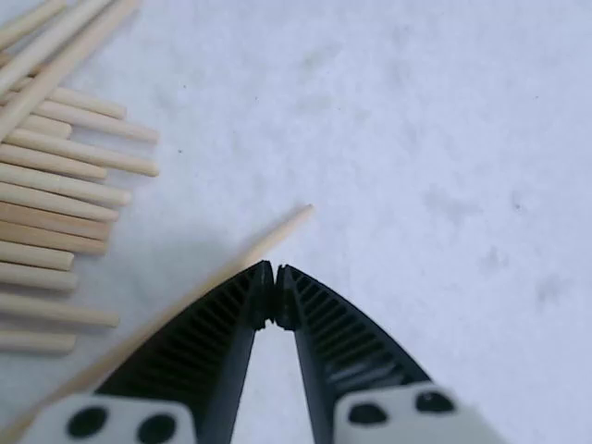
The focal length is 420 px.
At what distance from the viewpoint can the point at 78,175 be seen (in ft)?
0.42

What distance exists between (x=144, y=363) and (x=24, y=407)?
59 mm

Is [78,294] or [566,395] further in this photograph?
[566,395]

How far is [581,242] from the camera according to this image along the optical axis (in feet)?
0.60

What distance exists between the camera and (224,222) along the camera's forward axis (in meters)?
0.14

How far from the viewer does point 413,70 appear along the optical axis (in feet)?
0.56

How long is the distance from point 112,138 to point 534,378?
7.15 inches

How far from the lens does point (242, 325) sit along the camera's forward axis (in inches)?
4.07

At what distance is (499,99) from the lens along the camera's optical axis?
0.595 feet

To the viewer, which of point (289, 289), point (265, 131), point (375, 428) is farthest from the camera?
point (265, 131)

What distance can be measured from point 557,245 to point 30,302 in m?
0.20

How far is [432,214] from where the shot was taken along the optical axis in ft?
0.54

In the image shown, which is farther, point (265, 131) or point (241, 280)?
point (265, 131)

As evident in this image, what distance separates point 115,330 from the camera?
0.423 ft

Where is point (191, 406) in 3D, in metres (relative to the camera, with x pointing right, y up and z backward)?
(-0.019, -0.036, -0.079)

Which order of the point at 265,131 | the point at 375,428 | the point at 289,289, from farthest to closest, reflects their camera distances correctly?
the point at 265,131
the point at 289,289
the point at 375,428

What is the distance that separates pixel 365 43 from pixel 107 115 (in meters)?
0.10

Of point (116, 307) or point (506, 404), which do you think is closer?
point (116, 307)

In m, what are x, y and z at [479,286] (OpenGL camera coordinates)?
(0.075, -0.028, -0.167)

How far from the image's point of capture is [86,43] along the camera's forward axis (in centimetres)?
13.0

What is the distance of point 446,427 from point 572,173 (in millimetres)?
161

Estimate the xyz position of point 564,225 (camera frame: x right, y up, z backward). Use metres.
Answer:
(0.118, -0.004, -0.182)

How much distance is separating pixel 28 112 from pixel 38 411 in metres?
0.09
